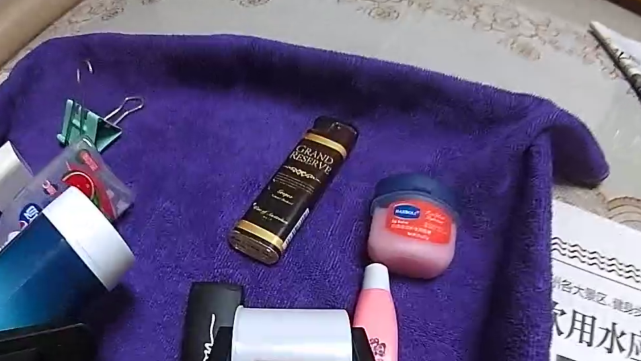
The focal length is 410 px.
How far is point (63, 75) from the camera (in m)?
0.239
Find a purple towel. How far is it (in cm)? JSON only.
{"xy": [229, 102], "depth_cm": 21.6}
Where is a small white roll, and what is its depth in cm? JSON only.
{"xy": [288, 356], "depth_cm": 9.9}
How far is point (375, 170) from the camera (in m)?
0.179
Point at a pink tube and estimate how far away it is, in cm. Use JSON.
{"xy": [376, 315], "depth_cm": 13.4}
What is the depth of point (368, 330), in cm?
13.2
